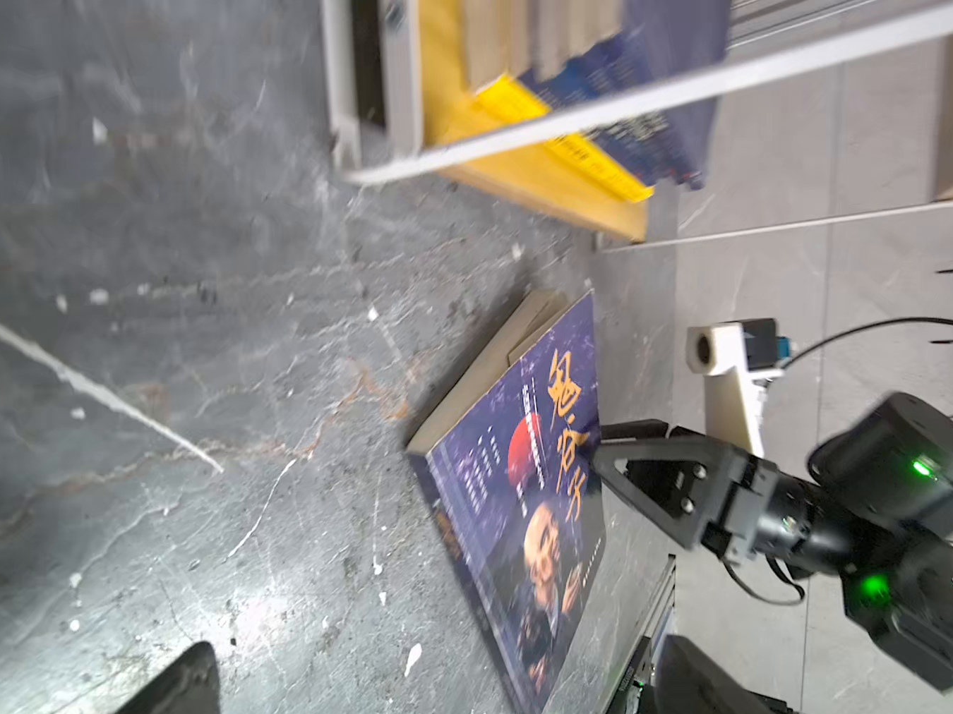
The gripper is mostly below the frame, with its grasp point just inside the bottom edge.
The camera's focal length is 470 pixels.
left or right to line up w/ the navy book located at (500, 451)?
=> right
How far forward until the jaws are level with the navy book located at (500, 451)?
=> approximately 13.9 cm
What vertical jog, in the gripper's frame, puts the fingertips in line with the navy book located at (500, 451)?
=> 3.8 cm down
